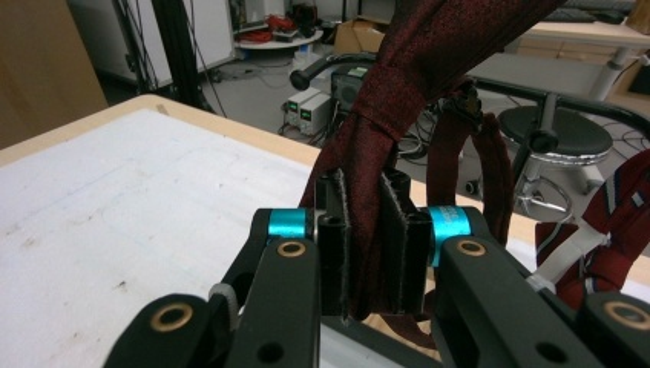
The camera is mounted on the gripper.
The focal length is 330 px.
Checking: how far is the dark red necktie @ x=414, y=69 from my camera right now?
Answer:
9.1 cm.
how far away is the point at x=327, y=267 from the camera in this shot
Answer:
8.0 cm.
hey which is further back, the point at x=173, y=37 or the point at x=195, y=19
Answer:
The point at x=195, y=19.
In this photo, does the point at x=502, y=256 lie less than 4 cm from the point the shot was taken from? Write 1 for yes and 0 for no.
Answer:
0
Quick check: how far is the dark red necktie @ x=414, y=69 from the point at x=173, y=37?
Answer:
136.3 cm.
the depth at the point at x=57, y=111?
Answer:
157.1 cm.
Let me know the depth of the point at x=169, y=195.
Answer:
39.8 cm.
